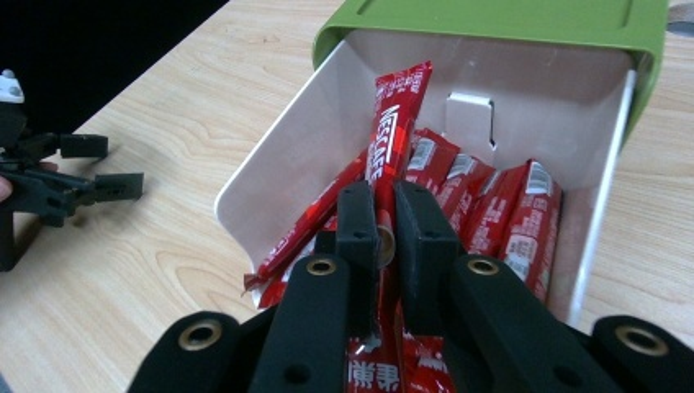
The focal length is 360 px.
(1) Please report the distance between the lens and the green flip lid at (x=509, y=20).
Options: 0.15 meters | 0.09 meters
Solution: 0.15 meters
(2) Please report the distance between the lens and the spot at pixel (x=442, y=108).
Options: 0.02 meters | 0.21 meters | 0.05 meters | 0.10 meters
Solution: 0.21 meters
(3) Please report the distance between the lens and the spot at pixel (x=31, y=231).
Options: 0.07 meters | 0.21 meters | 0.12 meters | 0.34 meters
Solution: 0.34 meters
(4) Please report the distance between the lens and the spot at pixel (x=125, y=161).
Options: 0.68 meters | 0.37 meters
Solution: 0.37 meters
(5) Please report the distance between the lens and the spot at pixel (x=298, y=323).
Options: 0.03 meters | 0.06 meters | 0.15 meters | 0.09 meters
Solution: 0.06 meters
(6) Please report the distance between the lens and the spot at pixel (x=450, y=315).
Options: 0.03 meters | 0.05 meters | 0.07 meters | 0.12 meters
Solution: 0.07 meters
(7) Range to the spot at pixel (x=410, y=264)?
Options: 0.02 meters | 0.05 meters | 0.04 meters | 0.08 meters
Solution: 0.08 meters
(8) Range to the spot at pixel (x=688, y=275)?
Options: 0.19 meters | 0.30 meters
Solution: 0.19 meters
